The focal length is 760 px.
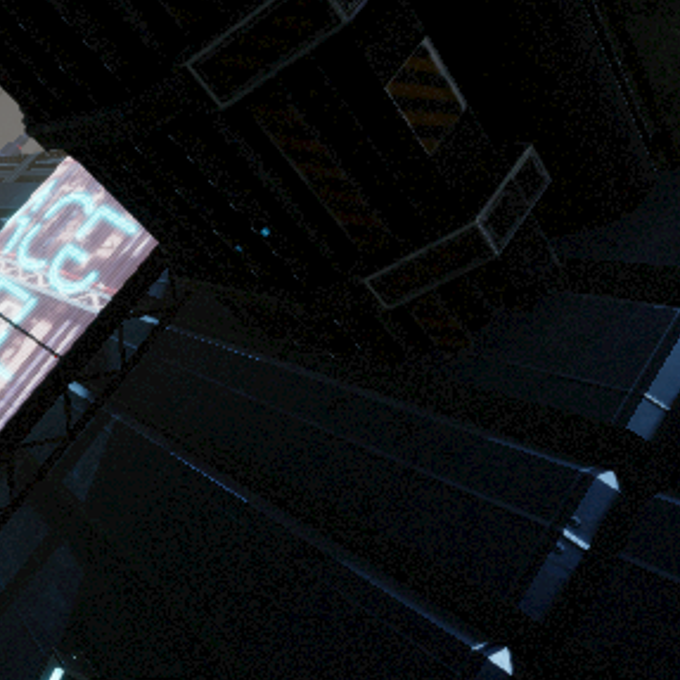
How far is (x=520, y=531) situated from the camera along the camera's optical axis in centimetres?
337

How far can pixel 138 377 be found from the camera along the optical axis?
6.60m

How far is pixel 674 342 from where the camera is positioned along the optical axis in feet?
11.7

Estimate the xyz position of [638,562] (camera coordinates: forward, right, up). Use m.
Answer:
(2.96, 1.19, -0.89)

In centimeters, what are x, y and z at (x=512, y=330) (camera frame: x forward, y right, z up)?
(424, 97, 4)

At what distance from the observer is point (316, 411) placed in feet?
15.8

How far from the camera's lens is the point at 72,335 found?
8187 millimetres

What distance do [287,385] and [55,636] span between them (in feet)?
8.01

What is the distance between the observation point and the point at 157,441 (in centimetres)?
577

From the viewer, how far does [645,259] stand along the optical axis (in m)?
4.00

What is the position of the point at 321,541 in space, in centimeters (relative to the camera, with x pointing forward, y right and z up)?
(411, -10, -112)

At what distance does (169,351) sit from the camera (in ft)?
21.6

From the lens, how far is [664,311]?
3.70m
